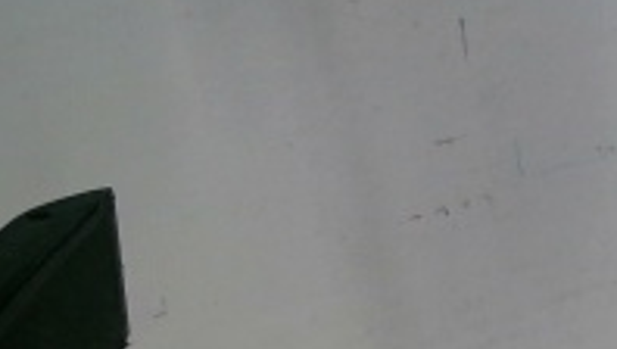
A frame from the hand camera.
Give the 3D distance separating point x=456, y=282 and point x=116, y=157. 13.9 centimetres
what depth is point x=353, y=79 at 24.8 centimetres
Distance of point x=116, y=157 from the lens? 25.2 centimetres
